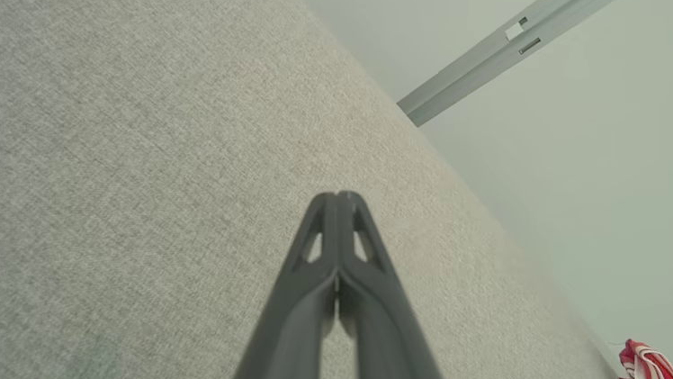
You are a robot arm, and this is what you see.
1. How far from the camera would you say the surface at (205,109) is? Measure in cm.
21.9 centimetres.
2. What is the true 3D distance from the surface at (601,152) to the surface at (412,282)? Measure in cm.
63.5 centimetres.
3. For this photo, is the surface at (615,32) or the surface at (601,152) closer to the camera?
The surface at (615,32).
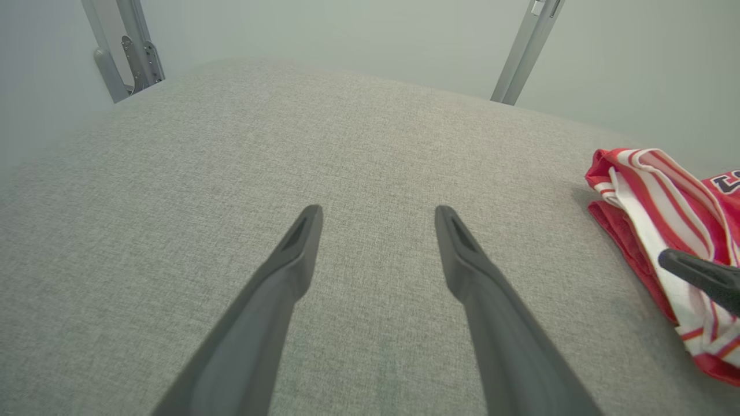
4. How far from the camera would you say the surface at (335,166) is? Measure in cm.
24.1 centimetres.
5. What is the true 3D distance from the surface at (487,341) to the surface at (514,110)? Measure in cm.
39.6 centimetres.
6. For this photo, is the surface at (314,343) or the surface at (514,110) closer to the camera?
The surface at (314,343).
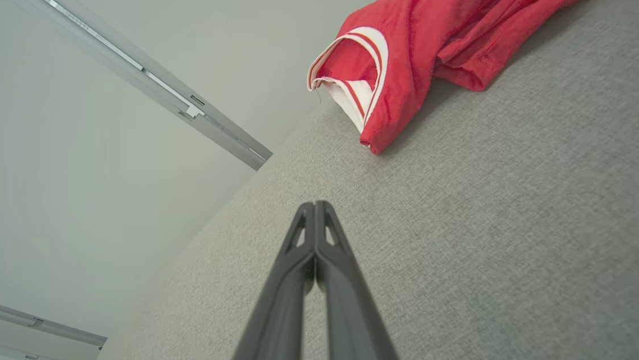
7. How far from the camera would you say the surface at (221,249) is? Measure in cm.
36.6 centimetres.
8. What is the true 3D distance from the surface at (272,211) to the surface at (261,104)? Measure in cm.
40.8 centimetres.
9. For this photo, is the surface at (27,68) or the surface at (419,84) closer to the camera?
The surface at (419,84).
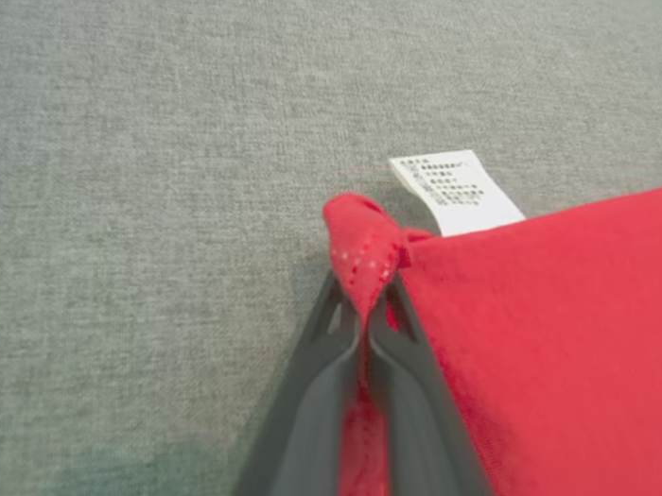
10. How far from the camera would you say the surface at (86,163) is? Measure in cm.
11.8 centimetres.
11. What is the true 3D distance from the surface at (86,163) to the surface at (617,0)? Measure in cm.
24.6 centimetres.
